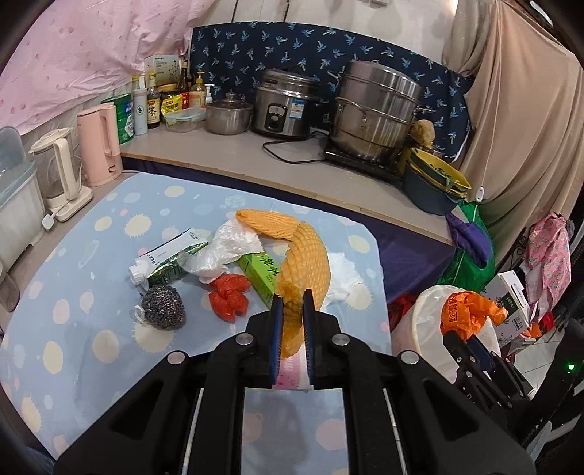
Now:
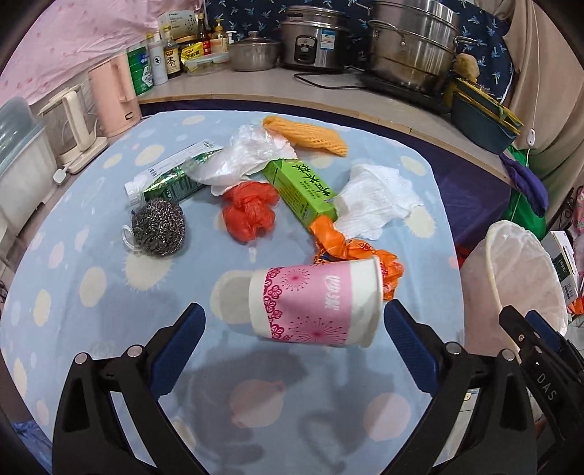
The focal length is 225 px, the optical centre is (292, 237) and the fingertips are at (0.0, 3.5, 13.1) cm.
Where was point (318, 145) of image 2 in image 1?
[279, 237]
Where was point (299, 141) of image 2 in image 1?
[265, 233]
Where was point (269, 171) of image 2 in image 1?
[242, 261]
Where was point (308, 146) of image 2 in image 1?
[272, 237]
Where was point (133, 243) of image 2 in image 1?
[143, 318]
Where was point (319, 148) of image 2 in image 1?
[280, 239]
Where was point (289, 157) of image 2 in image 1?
[258, 250]
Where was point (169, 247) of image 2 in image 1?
[173, 324]
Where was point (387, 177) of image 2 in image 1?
[334, 263]
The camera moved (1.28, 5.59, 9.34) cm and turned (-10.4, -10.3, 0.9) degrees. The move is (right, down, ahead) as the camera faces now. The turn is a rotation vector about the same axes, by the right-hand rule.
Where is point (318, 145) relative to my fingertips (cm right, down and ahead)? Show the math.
In image 1: (279, 237)
Lens distortion: too large to triangulate
Estimated depth ≈ 30.0 cm
Right of the camera ≈ 3.6 cm
Down from the camera ≈ -13.0 cm
From the fingertips = (right, down, depth) − fingertips = (3.6, -13.0, 30.0) − (0.0, 3.5, 13.1) = (3.6, -16.5, 16.9) cm
If I closed now, would that point be between the fingertips? no
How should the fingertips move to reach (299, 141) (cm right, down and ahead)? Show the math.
In image 1: (265, 233)
Lens distortion: too large to triangulate
Estimated depth ≈ 29.2 cm
Right of the camera ≈ 1.0 cm
Down from the camera ≈ -13.2 cm
From the fingertips = (right, down, depth) − fingertips = (1.0, -13.2, 29.2) − (0.0, 3.5, 13.1) = (1.0, -16.7, 16.1) cm
If I closed now, would that point be between the fingertips? no
